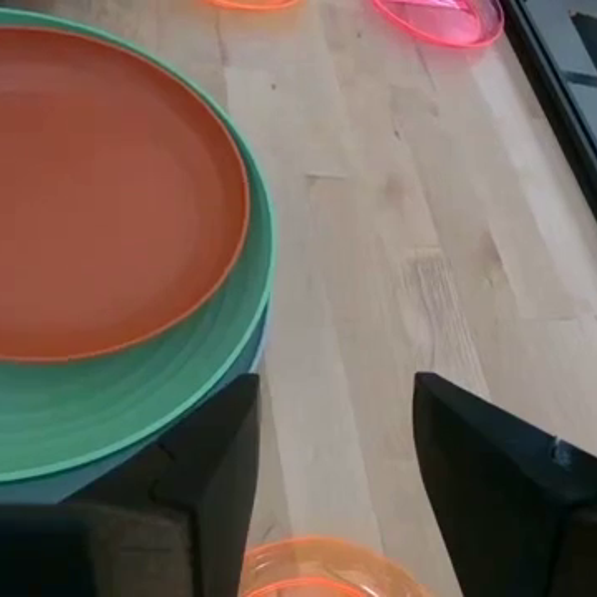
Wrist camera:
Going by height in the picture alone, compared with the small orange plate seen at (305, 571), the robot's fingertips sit higher.
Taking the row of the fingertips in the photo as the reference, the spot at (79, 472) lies below it.
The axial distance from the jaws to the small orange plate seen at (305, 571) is 3.7 inches.
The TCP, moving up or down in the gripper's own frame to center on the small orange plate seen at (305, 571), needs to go 5.9 inches down.
